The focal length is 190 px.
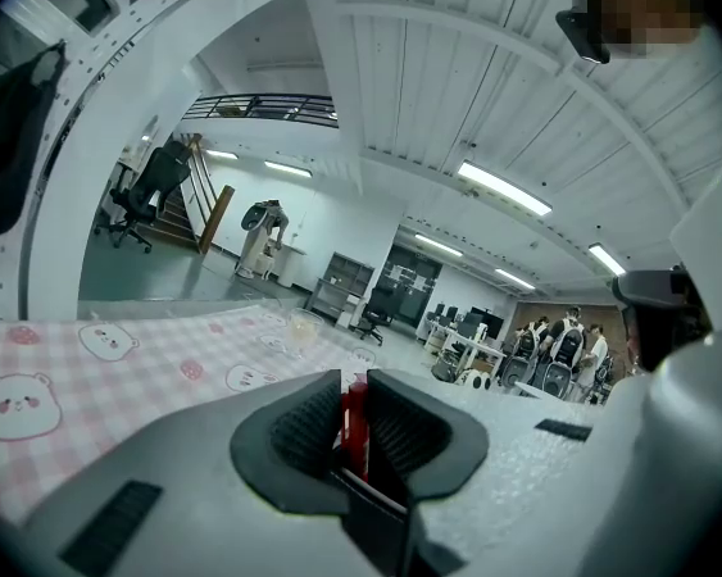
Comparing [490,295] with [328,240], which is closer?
[328,240]

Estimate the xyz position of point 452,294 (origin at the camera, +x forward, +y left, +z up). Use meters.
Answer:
(4.533, -2.227, -0.156)

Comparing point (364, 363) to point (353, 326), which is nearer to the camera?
point (364, 363)

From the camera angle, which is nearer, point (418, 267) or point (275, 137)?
point (275, 137)

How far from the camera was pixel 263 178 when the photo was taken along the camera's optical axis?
3905mm

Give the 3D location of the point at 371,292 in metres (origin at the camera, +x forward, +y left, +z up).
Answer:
(3.905, -0.209, -0.092)

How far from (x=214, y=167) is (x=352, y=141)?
14.352 feet

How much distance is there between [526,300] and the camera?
173.65 inches

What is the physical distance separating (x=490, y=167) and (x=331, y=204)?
119.04 inches

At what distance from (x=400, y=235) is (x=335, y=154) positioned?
2373 millimetres

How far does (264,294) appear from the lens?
2351 mm

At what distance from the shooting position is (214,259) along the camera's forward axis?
2.83 metres

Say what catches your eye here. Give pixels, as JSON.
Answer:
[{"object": "marker", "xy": [354, 427]}]

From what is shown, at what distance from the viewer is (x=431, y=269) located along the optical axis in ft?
14.98

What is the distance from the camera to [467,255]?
4.49m

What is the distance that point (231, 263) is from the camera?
3.24 m

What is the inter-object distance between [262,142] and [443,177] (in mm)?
3877

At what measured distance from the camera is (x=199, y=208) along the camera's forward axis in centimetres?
275.8
